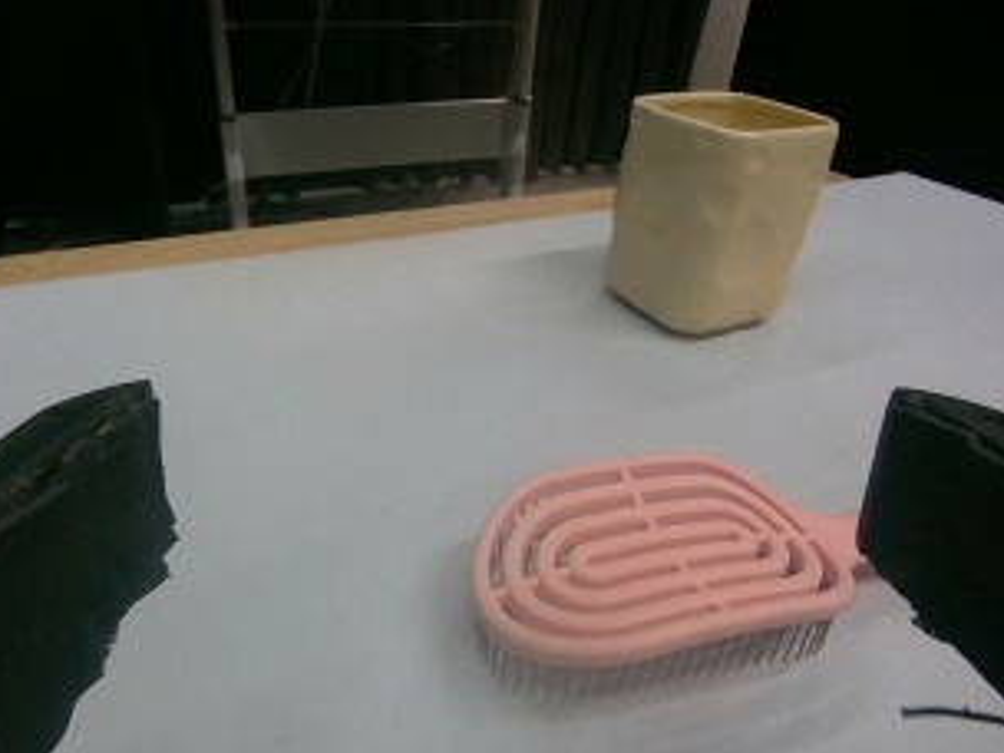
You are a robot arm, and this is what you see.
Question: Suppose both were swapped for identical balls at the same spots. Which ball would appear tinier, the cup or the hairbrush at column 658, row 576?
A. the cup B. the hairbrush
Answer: A

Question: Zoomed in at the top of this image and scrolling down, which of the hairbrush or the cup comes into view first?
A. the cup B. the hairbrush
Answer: A

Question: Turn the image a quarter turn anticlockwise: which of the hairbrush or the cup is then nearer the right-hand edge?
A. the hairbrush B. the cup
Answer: A

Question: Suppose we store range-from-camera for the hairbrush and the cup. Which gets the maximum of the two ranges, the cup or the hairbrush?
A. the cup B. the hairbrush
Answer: A

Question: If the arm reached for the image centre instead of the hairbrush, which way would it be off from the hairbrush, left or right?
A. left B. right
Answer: A

